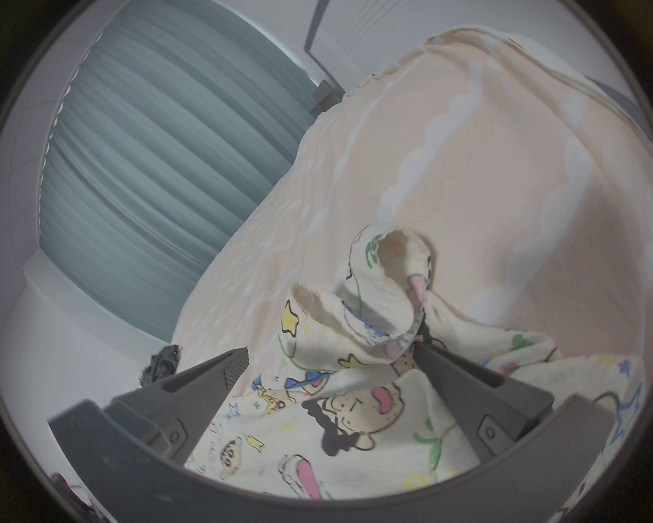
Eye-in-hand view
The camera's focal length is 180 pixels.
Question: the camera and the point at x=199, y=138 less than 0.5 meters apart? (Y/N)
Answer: N

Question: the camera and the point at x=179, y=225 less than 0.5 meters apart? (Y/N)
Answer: N

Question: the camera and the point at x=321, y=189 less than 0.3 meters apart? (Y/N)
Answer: Y

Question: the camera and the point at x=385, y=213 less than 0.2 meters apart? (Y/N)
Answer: Y

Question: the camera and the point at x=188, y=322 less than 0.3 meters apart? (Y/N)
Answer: N

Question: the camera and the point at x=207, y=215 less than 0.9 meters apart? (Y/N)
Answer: N

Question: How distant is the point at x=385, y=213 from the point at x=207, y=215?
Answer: 1.51 meters

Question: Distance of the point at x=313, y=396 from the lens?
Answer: 0.10 meters

